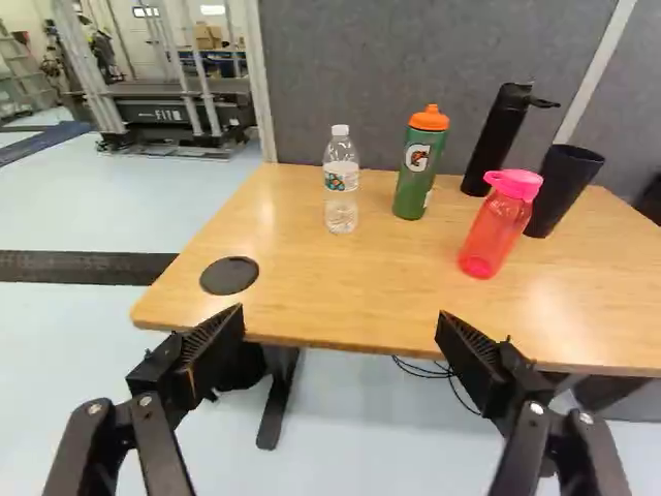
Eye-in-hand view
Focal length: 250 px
Tell me if pixel (399,95) is farther away than pixel (331,386).
no
How far away does the smooth wooden table near (341,290) sit from the point where this was shot?
380mm
What's the z-distance of pixel (551,178) from the camera?
443mm
What is the depth value of pixel (501,248)?
372mm
What's the depth of pixel (111,93) in this frame?
2191mm
Guess how far pixel (170,190) is from the lens.
2005mm
